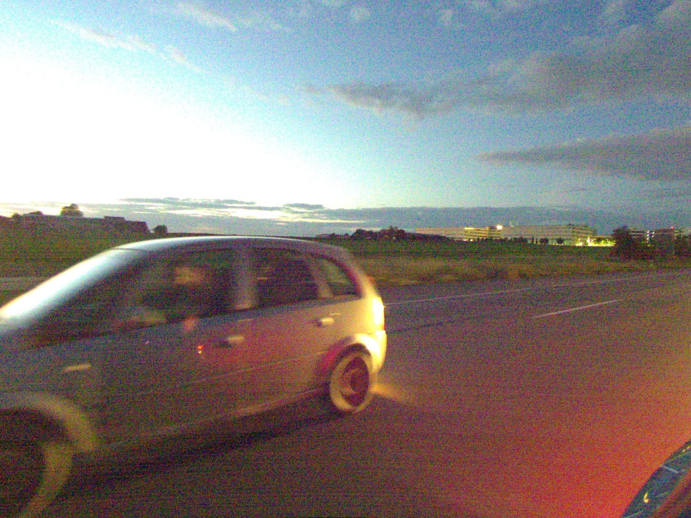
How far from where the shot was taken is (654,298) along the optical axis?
576 inches

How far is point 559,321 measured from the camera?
380 inches

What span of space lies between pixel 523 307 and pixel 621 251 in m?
52.2

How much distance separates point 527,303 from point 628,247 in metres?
53.3

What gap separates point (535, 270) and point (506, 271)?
457 cm

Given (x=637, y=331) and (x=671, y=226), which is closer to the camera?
(x=637, y=331)

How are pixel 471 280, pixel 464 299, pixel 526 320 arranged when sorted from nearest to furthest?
1. pixel 526 320
2. pixel 464 299
3. pixel 471 280

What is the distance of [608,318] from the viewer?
10.3m

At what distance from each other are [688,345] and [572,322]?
228cm

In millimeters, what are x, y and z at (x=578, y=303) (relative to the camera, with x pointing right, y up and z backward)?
(6984, -1279, -13198)

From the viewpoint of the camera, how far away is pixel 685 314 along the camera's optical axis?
1132 cm

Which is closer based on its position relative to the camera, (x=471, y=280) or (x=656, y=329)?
(x=656, y=329)

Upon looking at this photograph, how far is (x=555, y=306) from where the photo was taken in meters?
12.5

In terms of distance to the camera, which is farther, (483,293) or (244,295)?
(483,293)

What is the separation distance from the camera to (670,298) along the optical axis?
15.1 meters

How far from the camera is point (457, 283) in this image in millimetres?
20416

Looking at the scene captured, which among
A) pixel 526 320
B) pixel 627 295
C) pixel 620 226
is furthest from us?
pixel 620 226

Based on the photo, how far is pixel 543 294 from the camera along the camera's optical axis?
15800 millimetres

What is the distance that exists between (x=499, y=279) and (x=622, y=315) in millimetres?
13312

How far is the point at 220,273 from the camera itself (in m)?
3.27

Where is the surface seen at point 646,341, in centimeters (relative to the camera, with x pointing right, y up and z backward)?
(522, -137, -769)

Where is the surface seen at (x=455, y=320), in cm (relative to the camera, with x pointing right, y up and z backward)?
(244, -133, -966)

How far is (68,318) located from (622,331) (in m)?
9.26
